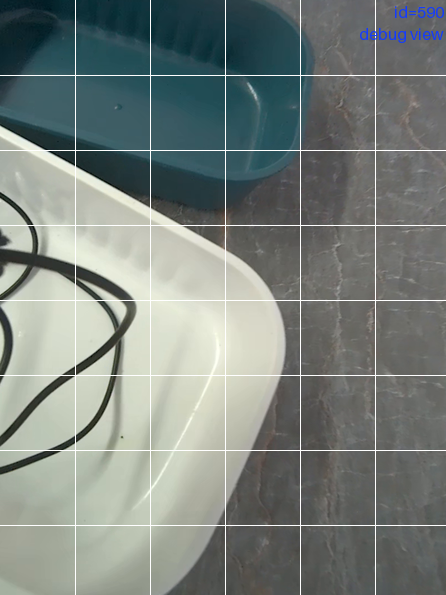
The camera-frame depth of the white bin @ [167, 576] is 16.0 centimeters.
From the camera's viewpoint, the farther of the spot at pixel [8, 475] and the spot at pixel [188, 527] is the spot at pixel [8, 475].
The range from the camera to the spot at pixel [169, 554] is 16.8 centimeters.
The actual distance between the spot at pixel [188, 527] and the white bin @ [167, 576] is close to 1.8 centimeters.
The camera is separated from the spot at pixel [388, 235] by 31.4 centimeters.
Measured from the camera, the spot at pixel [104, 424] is 22.2 centimeters away.
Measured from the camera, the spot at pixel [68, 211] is 21.8 centimeters away.
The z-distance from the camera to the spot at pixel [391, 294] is 30.0 centimeters.
